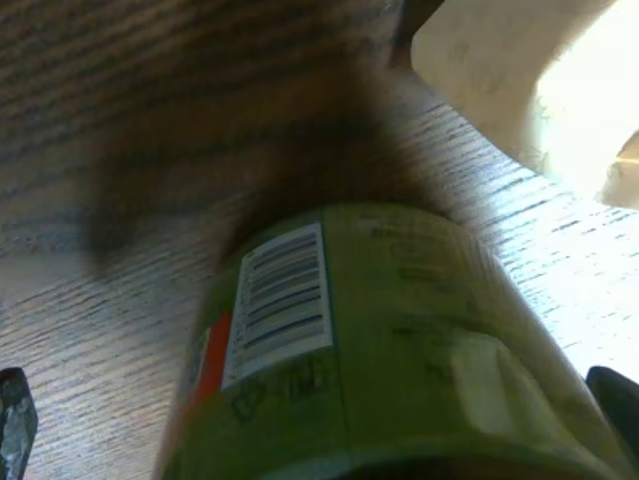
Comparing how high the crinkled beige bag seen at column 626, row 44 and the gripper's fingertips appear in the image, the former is higher.
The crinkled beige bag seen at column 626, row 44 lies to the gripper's right.
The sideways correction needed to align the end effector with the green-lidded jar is 0.008 m to the right.
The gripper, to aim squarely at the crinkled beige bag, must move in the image up.
